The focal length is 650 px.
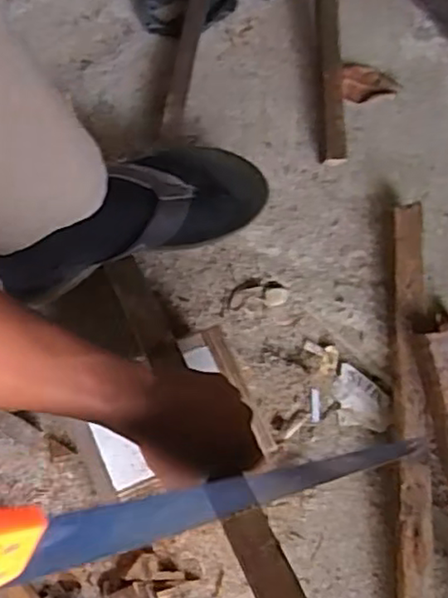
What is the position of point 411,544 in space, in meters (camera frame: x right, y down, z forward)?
(0.168, 0.228, 0.621)

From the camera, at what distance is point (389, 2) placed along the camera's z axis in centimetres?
77.3

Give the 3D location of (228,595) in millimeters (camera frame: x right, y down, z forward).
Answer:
(1, 286, 619)

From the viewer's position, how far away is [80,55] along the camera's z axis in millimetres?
709

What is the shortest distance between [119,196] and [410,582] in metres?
0.442

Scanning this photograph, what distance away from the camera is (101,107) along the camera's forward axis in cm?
69.6

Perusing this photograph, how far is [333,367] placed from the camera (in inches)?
26.93

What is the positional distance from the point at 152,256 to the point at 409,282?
10.15 inches

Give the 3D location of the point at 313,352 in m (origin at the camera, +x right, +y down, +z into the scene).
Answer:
(0.087, 0.056, 0.689)

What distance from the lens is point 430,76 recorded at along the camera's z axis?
2.491 feet

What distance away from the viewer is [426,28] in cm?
77.4

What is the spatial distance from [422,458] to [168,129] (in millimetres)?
401

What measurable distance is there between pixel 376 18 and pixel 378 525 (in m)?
0.546

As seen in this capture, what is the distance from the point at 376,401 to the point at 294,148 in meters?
0.274

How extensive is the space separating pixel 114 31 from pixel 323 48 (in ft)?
0.737

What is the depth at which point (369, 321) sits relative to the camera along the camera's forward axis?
679 mm

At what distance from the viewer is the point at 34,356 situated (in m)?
0.349

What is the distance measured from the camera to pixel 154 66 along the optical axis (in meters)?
0.697
